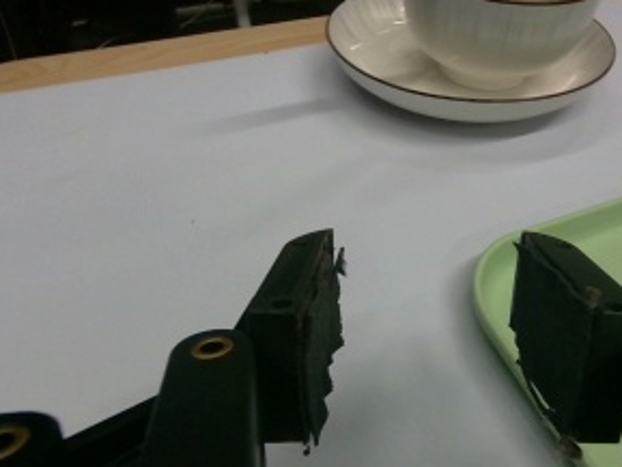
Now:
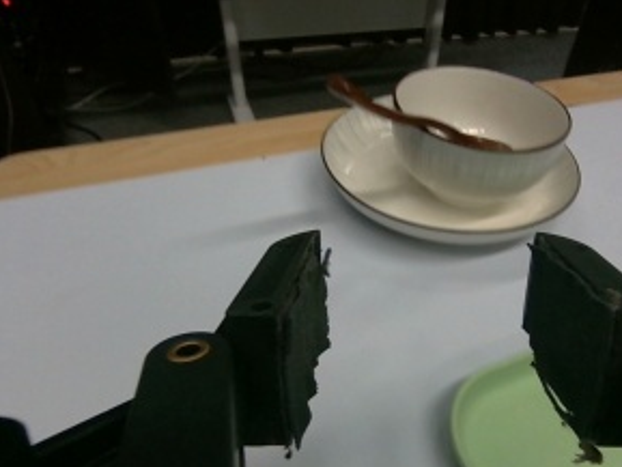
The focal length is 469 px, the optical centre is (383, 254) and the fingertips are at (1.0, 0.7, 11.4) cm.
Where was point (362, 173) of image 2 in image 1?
[372, 59]
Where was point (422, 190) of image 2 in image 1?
[441, 76]
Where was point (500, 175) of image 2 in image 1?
[525, 39]
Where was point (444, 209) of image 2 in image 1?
[463, 93]
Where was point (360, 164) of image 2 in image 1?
[370, 51]
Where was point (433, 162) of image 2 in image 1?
[450, 28]
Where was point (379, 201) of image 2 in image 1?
[392, 85]
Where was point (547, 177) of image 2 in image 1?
[578, 44]
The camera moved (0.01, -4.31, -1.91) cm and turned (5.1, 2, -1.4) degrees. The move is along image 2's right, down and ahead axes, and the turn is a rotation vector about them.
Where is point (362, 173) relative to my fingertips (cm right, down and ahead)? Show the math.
Match in image 1: (372, 59)
Lens distortion: small
Without the rotation = (372, 59) rotated by (-5.1, -2, 1.4) degrees = (360, 106)
Shift in y = 106 − 173 = -67 px
Pixels from centre = 106 − 254 = -148 px
Depth = (focal length × move down − pixels from centre × move ahead) ÷ shift = (469 × (-4.31) − (-148) × (-1.91)) ÷ (-67) = (-2021.39 − 282.68) ÷ (-67) = -2304.07 ÷ (-67) = 34.4 cm
Right of the camera = (x − centre x) × depth ÷ focal length = (362 − 383) × 34.4 ÷ 469 = -1.5 cm
Down from the camera = (y − centre y) × depth ÷ focal length = (173 − 254) × 34.4 ÷ 469 = -5.9 cm
From the fingertips = (right, down, depth) − fingertips = (-1.5, -5.9, 34.4) − (1.0, 0.7, 11.4) = (-2.5, -6.6, 23.0) cm
If I closed now, would that point be between the fingertips? no
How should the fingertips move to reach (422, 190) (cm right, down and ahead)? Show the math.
Match in image 1: (441, 76)
Lens distortion: small
Without the rotation = (441, 76) rotated by (-5.1, -2, 1.4) degrees = (427, 124)
Shift in y = 124 − 190 = -66 px
Pixels from centre = 124 − 254 = -130 px
Depth = (focal length × move down − pixels from centre × move ahead) ÷ shift = (469 × (-4.31) − (-130) × (-1.91)) ÷ (-66) = (-2021.39 − 248.3) ÷ (-66) = -2269.69 ÷ (-66) = 34.4 cm
Right of the camera = (x − centre x) × depth ÷ focal length = (422 − 383) × 34.4 ÷ 469 = 2.9 cm
Down from the camera = (y − centre y) × depth ÷ focal length = (190 − 254) × 34.4 ÷ 469 = -4.7 cm
From the fingertips = (right, down, depth) − fingertips = (2.9, -4.7, 34.4) − (1.0, 0.7, 11.4) = (1.9, -5.4, 23.0) cm
If I closed now, would that point be between the fingertips? no
